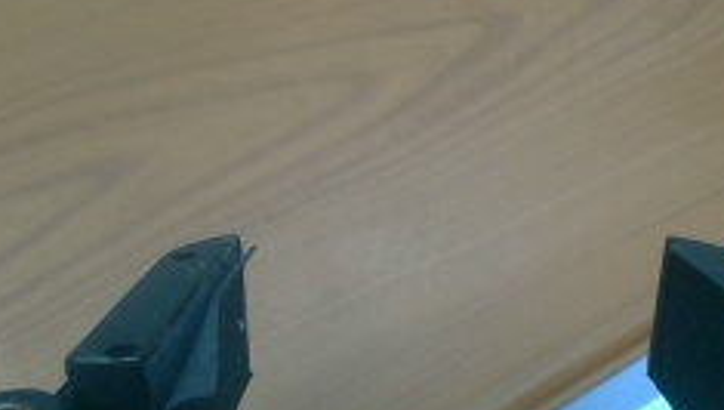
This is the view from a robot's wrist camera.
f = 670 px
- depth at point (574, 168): 20.7 cm
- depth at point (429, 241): 18.9 cm
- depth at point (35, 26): 24.0 cm
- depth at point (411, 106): 22.0 cm
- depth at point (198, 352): 8.1 cm
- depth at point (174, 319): 7.7 cm
